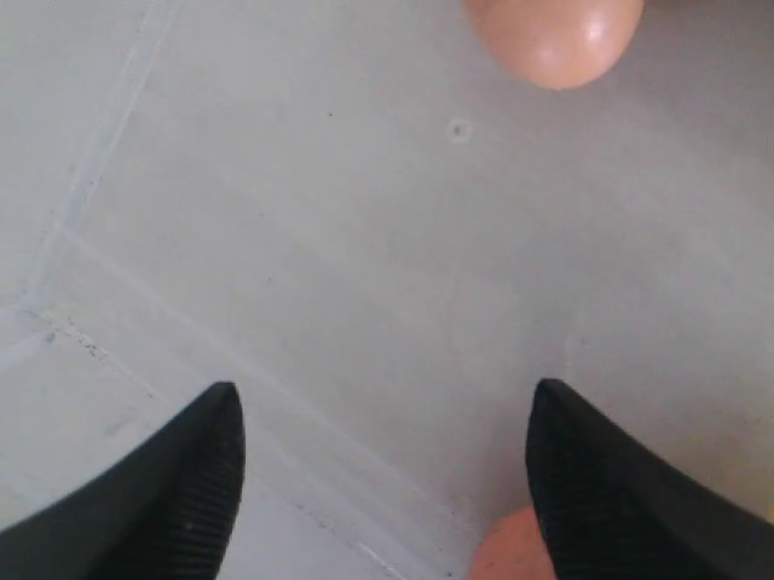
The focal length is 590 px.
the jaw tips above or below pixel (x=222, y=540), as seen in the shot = above
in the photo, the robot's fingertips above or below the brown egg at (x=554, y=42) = below
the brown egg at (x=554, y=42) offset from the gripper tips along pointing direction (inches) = 1.4
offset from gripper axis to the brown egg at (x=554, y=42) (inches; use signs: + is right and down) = 1.5, -2.8
